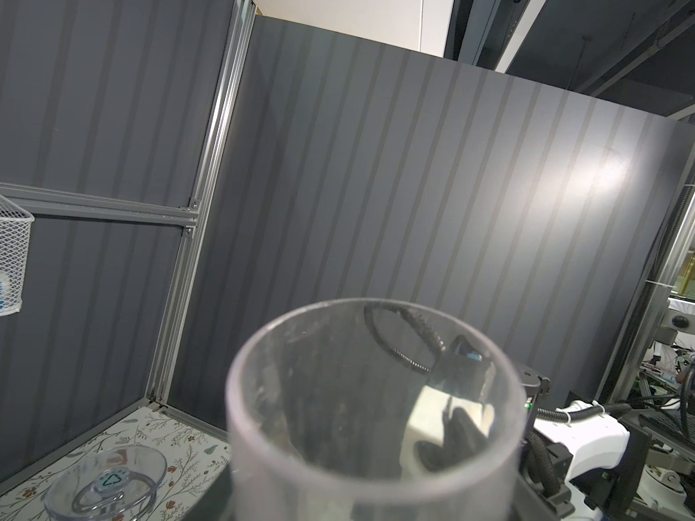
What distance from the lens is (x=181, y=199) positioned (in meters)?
0.717

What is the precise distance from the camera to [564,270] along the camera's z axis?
60.2cm

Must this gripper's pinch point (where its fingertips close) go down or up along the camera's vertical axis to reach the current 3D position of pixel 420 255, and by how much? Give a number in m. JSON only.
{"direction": "up", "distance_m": 0.062}

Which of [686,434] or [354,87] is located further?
[354,87]

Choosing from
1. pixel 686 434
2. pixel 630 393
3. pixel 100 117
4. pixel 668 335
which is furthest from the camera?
pixel 630 393

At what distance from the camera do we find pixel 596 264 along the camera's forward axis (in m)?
0.589

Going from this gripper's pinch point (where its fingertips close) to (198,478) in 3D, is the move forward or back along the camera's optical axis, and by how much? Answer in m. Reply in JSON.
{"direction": "back", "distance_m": 0.020}

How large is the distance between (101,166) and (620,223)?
0.994 m

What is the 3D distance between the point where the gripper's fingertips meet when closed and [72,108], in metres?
0.615

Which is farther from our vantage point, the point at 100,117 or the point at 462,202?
the point at 462,202

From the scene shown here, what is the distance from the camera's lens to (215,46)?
674 mm

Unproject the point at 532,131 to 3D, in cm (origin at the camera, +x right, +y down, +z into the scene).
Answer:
(39.2, -25.5, 59.3)

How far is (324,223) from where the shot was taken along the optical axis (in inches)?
27.64

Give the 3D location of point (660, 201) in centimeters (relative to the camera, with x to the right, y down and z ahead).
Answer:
(64.1, -11.3, 55.8)

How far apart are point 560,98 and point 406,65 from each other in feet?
1.075

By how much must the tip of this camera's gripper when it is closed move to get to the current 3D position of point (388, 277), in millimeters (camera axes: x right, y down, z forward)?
(93, -13, 585)

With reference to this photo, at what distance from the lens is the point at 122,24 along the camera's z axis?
1.604ft

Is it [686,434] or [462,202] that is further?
[462,202]

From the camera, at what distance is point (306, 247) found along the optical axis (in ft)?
2.346

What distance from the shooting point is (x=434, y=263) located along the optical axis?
2.150 feet

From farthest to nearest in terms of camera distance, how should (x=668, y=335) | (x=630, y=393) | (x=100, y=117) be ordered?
1. (x=630, y=393)
2. (x=668, y=335)
3. (x=100, y=117)

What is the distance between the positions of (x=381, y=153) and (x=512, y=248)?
0.353 meters

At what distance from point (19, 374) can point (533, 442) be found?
74.3 cm

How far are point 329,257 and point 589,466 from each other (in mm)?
558

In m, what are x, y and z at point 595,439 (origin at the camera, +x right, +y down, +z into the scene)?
(0.314, 0.211, 0.348)

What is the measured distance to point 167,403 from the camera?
0.828 m

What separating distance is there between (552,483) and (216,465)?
0.083m
